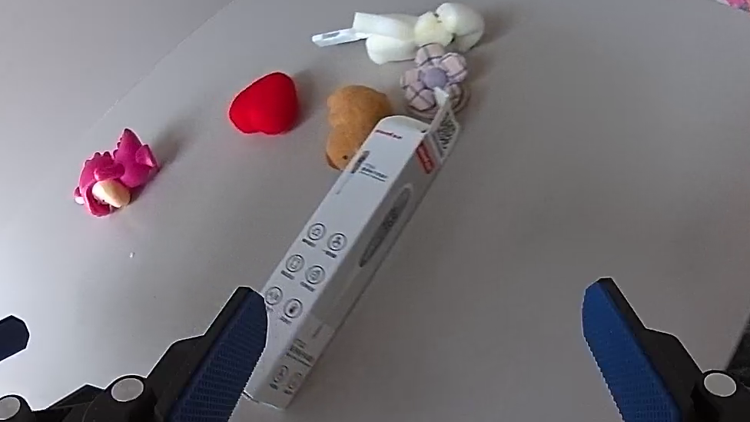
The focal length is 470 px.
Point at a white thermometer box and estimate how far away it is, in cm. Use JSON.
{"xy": [345, 240], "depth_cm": 19.2}
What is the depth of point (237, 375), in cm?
9.2
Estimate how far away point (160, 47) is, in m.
0.402
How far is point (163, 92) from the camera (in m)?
0.363
